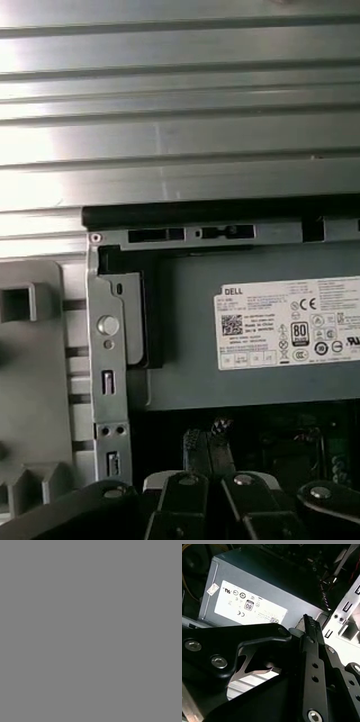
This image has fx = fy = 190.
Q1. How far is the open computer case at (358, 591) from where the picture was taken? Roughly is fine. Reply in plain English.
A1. The camera is 0.18 m from the open computer case at (358, 591).

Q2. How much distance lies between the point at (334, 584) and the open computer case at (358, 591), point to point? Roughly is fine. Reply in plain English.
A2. It comes to 0.08 m.

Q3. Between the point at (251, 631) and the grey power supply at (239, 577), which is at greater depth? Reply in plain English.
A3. The grey power supply at (239, 577) is the more distant one.

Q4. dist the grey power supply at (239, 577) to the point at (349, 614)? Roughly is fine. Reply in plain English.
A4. Straight line: 0.12 m.

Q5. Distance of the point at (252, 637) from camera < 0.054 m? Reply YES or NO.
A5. NO

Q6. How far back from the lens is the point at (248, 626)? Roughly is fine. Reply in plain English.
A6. Depth: 0.11 m.

